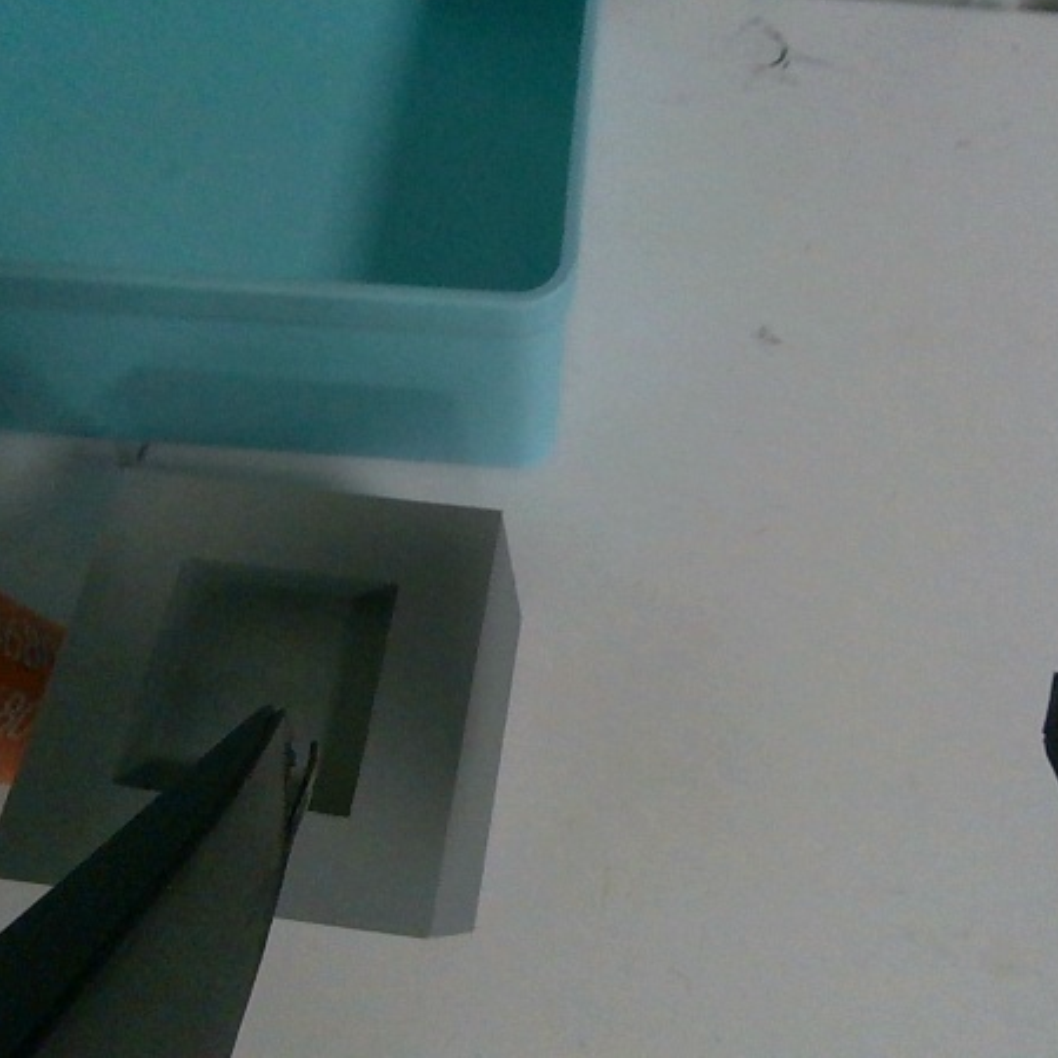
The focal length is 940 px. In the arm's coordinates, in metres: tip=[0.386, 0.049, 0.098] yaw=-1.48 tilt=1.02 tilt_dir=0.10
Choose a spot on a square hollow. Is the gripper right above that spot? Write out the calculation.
Square hollow: at (252, 635)
Going straight down, the gripper lands at: (595, 891)
Error right in the image ≈ -0.078 m
Error up in the image ≈ 0.044 m
Image right, in the arm's axes = (cos(yaw), sin(yaw)) = (cos(-1.48), sin(-1.48)) = (0.091, -0.996)
Image up, in the arm's axes = (-sin(yaw), cos(yaw)) = (0.996, 0.091)
Move = error right × image right + error up × image up = -0.078 × (0.091, -0.996) + 0.044 × (0.996, 0.091) = (0.037, 0.082) m
New position = tip + move = (0.386, 0.049) + (0.037, 0.082) = (0.423, 0.131) m
Distance to move = √(0.037² + 0.082²) = 0.090 m
Lined up (within 0.02 m)? 0.090 ≥ 0.02, so no
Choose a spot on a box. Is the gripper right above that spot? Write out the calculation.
Box: at (189, 186)
Going straight down, the gripper lands at: (595, 891)
Error right in the image ≈ -0.153 m
Error up in the image ≈ 0.246 m
Image right, in the arm's axes = (cos(yaw), sin(yaw)) = (cos(-1.48), sin(-1.48)) = (0.091, -0.996)
Image up, in the arm's axes = (-sin(yaw), cos(yaw)) = (0.996, 0.091)
Move = error right × image right + error up × image up = -0.153 × (0.091, -0.996) + 0.246 × (0.996, 0.091) = (0.231, 0.175) m
New position = tip + move = (0.386, 0.049) + (0.231, 0.175) = (0.617, 0.224) m
Distance to move = √(0.231² + 0.175²) = 0.290 m
Lined up (within 0.02 m)? 0.290 ≥ 0.02, so no
